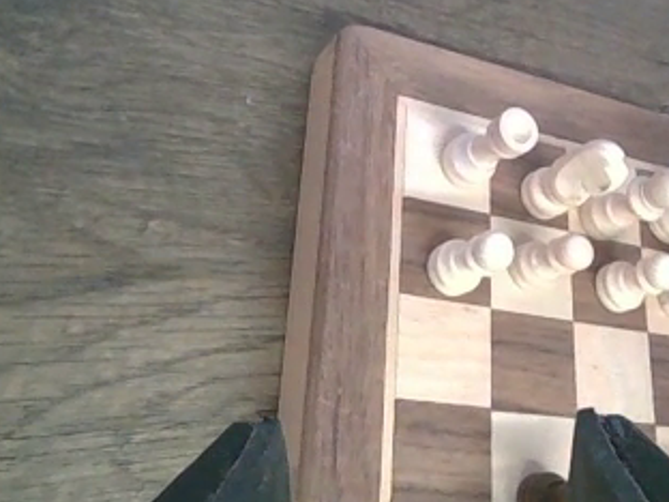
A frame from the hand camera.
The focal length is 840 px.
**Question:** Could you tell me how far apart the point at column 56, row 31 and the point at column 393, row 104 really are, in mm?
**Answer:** 102 mm

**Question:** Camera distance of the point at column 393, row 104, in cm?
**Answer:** 25.8 cm

